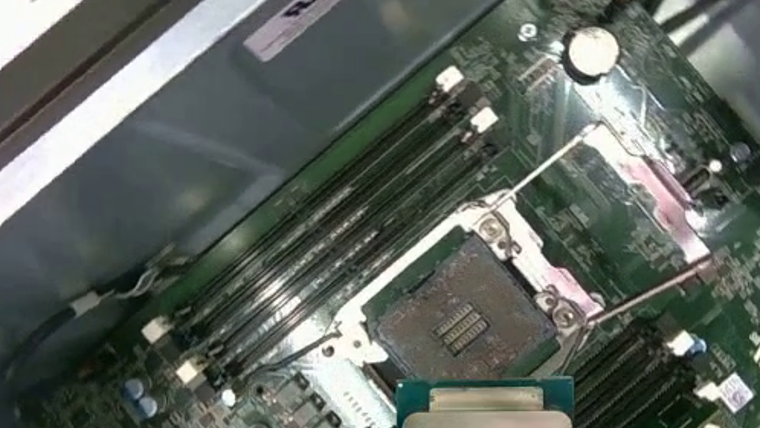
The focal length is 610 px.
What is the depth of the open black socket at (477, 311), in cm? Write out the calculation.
Physical size ≈ 6.2 cm
Endpoints: (396, 367), (523, 280)
Size in pixels = √((523 − 396)² + (367 − 280)²) = 154 px
Distance = focal length × physical size / size in pixels = 610 × 6.2 / 154 = 24.6 cm
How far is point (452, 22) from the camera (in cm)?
23.4
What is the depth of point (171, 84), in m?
0.102
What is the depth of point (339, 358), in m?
0.247
